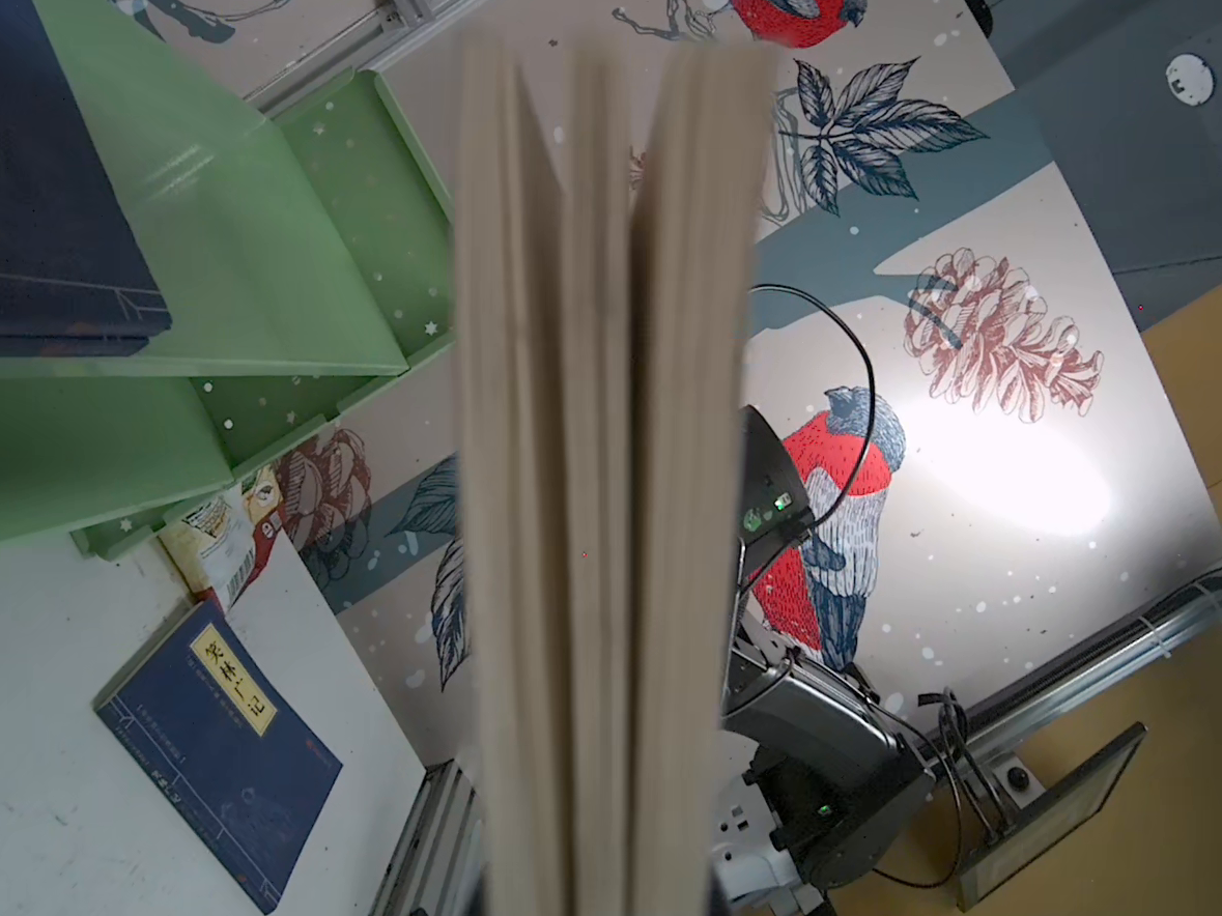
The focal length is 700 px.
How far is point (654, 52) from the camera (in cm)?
79.1
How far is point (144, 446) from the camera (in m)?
0.44
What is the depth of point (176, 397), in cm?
50.0
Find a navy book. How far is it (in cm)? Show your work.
Pixel: (192, 709)
Opposite edges: (147, 647), (305, 841)
Size in the image = √((305 − 147)² + (841 − 647)²) = 250 px
Real size ≈ 19.1 cm
Depth = focal length × real size / size in the image = 700 × 19.1 / 250 = 53.5 cm
